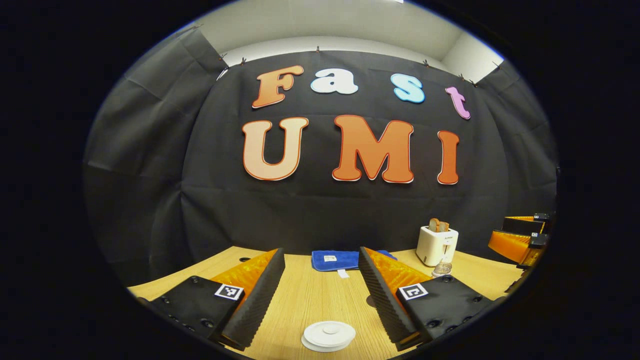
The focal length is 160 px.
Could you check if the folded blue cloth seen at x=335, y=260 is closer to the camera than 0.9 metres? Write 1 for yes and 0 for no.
1
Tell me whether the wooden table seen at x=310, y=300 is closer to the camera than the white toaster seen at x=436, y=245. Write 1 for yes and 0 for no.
1
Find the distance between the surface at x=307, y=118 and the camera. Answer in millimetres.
The surface at x=307, y=118 sits about 645 millimetres away.
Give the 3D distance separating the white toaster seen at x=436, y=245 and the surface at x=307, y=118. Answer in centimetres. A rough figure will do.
approx 78 centimetres
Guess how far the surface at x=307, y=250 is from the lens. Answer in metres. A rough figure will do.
Somewhere near 0.66 metres.
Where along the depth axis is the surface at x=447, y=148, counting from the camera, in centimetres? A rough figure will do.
About 58 centimetres from the camera.
